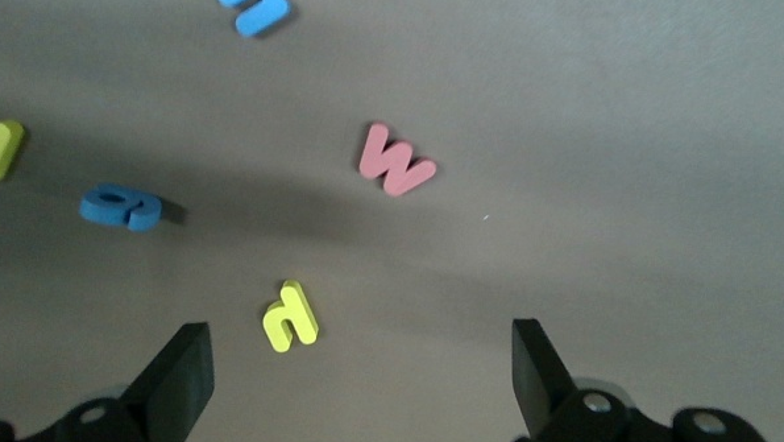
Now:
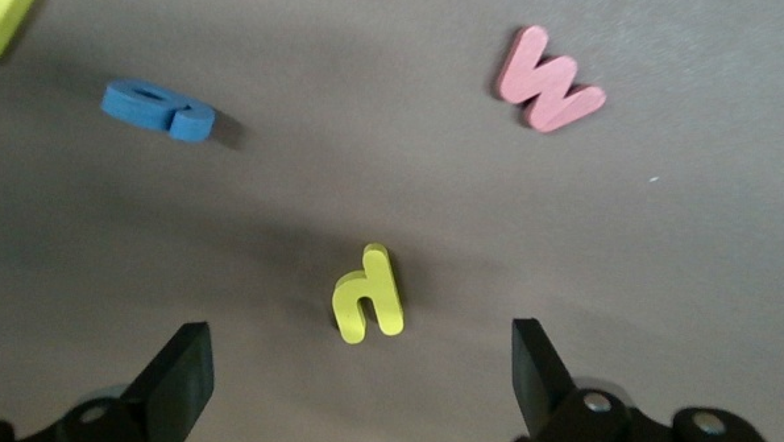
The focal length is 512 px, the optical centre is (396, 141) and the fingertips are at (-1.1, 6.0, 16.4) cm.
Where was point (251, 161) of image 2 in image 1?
[191, 231]
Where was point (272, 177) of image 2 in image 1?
[208, 241]
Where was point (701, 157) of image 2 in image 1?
[518, 198]
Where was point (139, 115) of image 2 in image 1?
[106, 218]
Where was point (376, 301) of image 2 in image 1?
[294, 320]
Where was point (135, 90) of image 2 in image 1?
[101, 197]
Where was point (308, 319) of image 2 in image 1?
[248, 340]
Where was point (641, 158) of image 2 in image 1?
[473, 204]
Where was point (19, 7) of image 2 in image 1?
[13, 143]
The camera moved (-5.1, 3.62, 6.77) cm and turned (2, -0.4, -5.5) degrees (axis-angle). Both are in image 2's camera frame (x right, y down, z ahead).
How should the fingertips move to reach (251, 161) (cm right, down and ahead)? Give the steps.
In image 1: (191, 231)
Lens distortion: small
Without the rotation = (191, 231) rotated by (-2, 0.4, 5.5) degrees = (185, 229)
Parallax in y = 229 - 161 = 68 px
Pixels from centre = 229 - 141 = 88 px
Depth = (focal length * move down - pixels from centre * move ahead) / parallax = (512 * 3.62 - 88 * 6.77) / 68 = (1853.44 - 595.76) / 68 = 1257.68 / 68 = 18.5 cm
Right of the camera = (x - centre x) * depth / focal length = (251 - 396) * 18.5 / 512 = -5.2 cm
Down from the camera = (y - centre y) * depth / focal length = (161 - 141) * 18.5 / 512 = 0.7 cm
Offset = (right, down, depth) - fingertips = (-5.2, 0.7, 18.5) - (-1.1, 6.0, 16.4) = (-4.1, -5.3, 2.1) cm
Between the fingers? no
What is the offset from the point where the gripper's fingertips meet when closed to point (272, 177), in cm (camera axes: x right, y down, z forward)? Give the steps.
In image 1: (208, 241)
Lens distortion: small
Without the rotation = (208, 241) rotated by (-2, 0.4, 5.5) degrees = (201, 241)
Parallax in x = 201 - 272 = -71 px
Pixels from centre = 201 - 396 = -195 px
Depth = (focal length * move right - pixels from centre * move ahead) / parallax = (512 * (-5.1) - (-195) * 6.77) / (-71) = (-2611.2 - (-1320.15)) / (-71) = -1291.05 / (-71) = 18.2 cm
Right of the camera = (x - centre x) * depth / focal length = (272 - 396) * 18.2 / 512 = -4.4 cm
Down from the camera = (y - centre y) * depth / focal length = (177 - 141) * 18.2 / 512 = 1.3 cm
Offset = (right, down, depth) - fingertips = (-4.4, 1.3, 18.2) - (-1.1, 6.0, 16.4) = (-3.3, -4.7, 1.8) cm
Between the fingers? no
